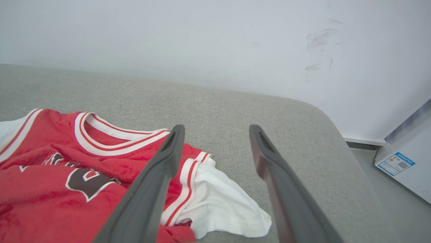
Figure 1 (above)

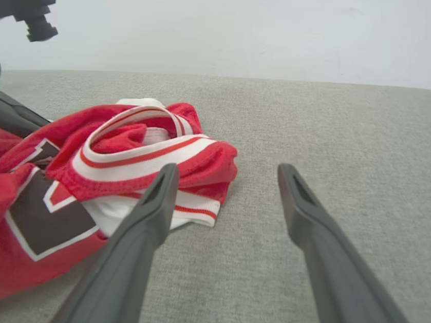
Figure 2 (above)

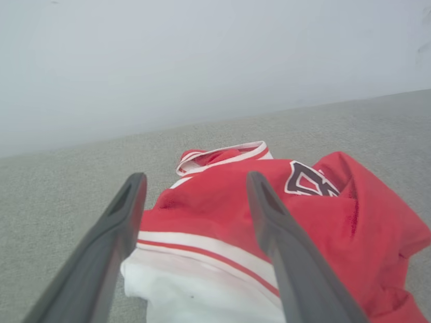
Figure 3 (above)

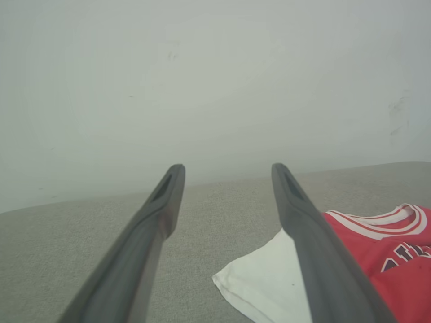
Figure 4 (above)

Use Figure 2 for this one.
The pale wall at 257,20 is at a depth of 488 mm.
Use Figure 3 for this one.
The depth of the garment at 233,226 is 172 mm.
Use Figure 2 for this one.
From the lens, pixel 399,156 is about 215 mm away.
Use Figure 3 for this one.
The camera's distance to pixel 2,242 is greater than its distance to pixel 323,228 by 75 mm.
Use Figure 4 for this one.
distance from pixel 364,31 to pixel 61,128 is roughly 839 mm
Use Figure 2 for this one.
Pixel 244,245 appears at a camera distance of 155 mm.
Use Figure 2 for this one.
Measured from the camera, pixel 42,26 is 154 mm away.
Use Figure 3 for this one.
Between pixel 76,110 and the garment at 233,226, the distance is 458 mm.
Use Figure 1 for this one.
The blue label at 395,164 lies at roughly 649 mm from the camera.
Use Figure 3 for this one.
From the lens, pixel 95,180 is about 287 mm away.
